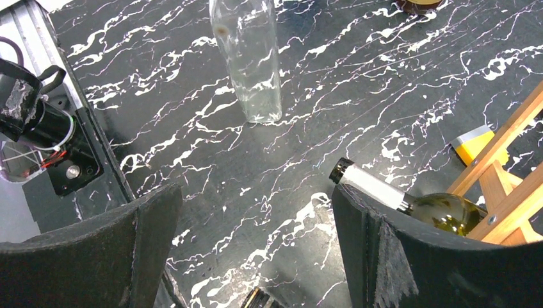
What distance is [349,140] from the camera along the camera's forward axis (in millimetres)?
377

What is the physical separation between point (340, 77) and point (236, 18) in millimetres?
215

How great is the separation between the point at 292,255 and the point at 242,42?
9.60 inches

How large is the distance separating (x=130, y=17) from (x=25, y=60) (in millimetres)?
199

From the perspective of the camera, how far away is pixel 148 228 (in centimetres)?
10.7

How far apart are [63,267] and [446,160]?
399mm

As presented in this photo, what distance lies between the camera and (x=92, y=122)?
42.6 cm

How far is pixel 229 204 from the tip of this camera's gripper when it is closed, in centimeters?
22.3

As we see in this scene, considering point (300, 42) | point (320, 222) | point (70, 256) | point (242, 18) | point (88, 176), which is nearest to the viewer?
point (70, 256)

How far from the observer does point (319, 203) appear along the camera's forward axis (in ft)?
1.155

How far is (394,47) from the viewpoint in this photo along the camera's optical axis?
1.375 feet

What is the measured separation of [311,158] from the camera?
14.68 inches

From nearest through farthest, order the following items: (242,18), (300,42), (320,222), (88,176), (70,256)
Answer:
(70,256) < (242,18) < (320,222) < (88,176) < (300,42)

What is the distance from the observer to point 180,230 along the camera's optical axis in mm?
358

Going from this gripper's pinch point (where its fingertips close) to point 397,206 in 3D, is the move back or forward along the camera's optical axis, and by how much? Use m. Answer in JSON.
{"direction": "forward", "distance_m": 0.104}

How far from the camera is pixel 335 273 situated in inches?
12.74

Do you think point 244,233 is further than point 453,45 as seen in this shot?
No

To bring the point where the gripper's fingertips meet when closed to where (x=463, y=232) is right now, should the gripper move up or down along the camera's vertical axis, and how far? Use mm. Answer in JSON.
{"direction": "down", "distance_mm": 45}

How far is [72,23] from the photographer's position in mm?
505

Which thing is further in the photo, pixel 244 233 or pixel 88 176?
pixel 88 176

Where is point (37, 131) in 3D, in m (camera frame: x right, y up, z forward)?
(-0.311, 0.034, 0.363)

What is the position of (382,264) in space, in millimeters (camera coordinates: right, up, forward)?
(35, -34, 88)

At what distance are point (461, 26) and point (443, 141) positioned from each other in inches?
7.82

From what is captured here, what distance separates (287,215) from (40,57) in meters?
0.516

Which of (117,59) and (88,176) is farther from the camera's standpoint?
(117,59)

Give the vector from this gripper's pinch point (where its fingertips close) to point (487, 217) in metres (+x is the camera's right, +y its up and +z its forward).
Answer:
(0.157, -0.024, 0.040)

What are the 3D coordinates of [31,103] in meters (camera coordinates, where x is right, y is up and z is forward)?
(-0.292, 0.065, 0.334)
